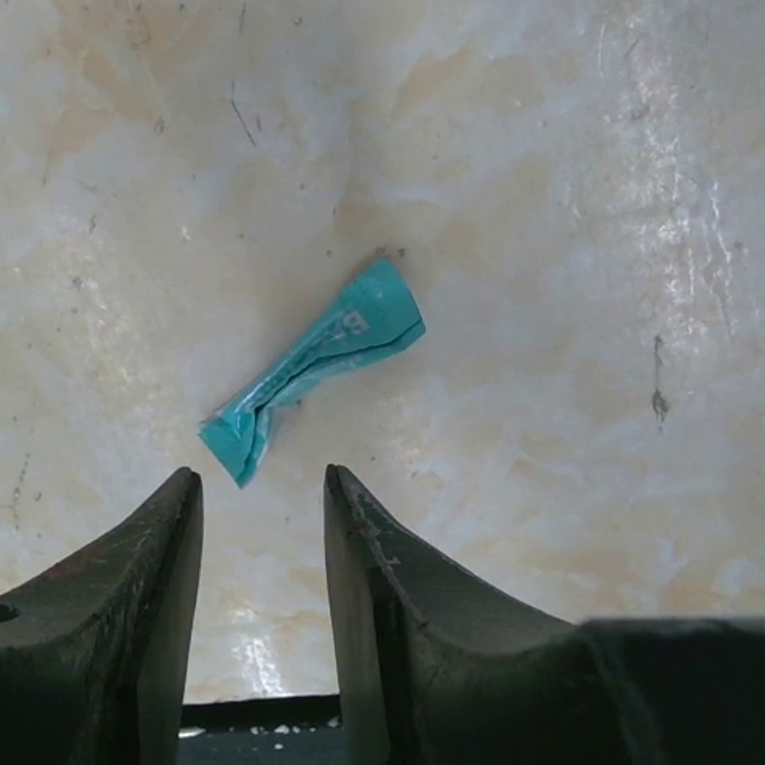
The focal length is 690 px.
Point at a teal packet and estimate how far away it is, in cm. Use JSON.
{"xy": [367, 327], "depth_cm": 17.6}
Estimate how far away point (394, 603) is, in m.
0.078
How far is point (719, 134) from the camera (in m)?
0.148
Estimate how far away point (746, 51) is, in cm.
14.1
